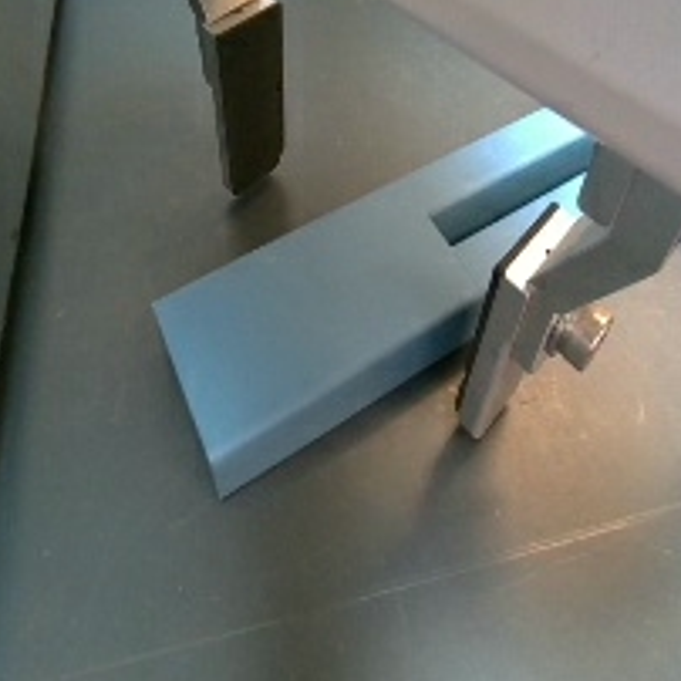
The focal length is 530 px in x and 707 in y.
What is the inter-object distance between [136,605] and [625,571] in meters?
0.109

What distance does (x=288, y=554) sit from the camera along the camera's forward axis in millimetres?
117

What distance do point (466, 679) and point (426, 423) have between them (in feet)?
0.153

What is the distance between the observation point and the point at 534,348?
10.5 centimetres

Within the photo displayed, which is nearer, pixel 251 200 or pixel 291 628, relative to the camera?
pixel 291 628

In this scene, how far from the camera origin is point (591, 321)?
0.335 ft

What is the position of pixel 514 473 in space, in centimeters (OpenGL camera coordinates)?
(4.3, -2.5, -13.0)

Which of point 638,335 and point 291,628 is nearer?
point 291,628

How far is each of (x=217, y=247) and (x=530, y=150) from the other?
0.099 m

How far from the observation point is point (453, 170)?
16.0 centimetres

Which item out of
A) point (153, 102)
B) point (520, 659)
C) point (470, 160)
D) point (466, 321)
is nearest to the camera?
point (520, 659)

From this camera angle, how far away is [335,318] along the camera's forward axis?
0.131 m

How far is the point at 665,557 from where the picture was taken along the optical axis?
122 mm

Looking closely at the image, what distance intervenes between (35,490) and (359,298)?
8.5 centimetres

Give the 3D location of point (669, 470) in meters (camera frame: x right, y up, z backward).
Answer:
(0.082, -0.024, -0.133)

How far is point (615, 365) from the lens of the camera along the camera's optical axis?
148 millimetres

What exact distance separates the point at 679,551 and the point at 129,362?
140 millimetres

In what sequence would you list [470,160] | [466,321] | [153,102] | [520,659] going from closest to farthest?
[520,659] < [466,321] < [470,160] < [153,102]

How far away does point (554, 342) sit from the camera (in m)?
0.105

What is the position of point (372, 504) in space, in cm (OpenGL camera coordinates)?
(0.8, -2.9, -12.4)

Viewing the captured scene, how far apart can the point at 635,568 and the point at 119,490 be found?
12.0 cm

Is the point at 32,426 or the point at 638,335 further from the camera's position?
the point at 638,335

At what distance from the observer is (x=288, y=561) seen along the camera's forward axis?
11.6 centimetres
